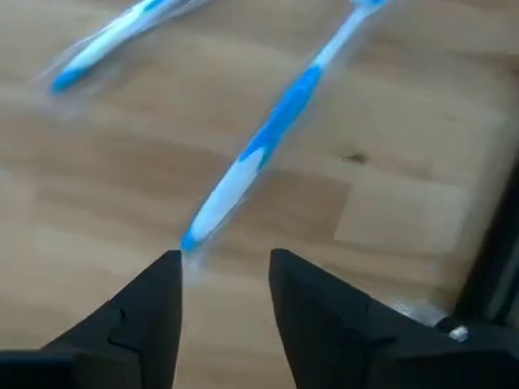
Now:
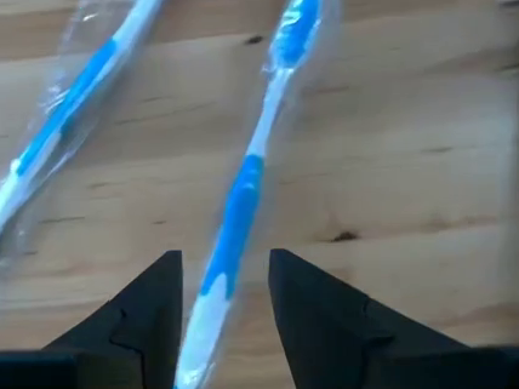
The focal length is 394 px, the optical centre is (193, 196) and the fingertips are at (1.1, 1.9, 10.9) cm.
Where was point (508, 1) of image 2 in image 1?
out of view
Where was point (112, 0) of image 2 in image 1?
out of view
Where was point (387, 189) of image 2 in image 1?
[399, 133]
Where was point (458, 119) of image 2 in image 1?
[466, 99]
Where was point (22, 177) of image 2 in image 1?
[145, 12]
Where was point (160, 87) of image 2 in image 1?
out of view
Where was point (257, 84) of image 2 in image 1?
[342, 11]
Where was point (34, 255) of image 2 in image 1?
[122, 85]
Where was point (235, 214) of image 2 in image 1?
[287, 106]
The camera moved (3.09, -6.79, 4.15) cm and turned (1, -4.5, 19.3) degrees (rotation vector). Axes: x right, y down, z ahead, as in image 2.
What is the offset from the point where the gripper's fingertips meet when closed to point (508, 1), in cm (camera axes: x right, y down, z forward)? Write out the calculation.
In image 1: out of view, so can't triangulate
Depth ≈ 15.5 cm
Right of the camera ≈ 12.5 cm
Down from the camera ≈ -7.8 cm
From the fingertips = (right, down, depth) - fingertips = (12.5, -7.8, 15.5) - (1.1, 1.9, 10.9) = (11.4, -9.7, 4.6) cm
Would closing now pinch that exact spot? no
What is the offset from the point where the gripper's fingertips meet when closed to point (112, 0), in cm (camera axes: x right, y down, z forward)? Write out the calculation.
In image 1: out of view, so can't triangulate
Depth ≈ 14.9 cm
Right of the camera = (x - centre x) × depth / focal length = (112 - 193) × 14.9 / 394 = -3.1 cm
Down from the camera = (y - centre y) × depth / focal length = (0 - 196) × 14.9 / 394 = -7.4 cm
From the fingertips = (right, down, depth) - fingertips = (-3.1, -7.4, 14.9) - (1.1, 1.9, 10.9) = (-4.2, -9.3, 4.0) cm
Would closing now pinch that exact spot? no
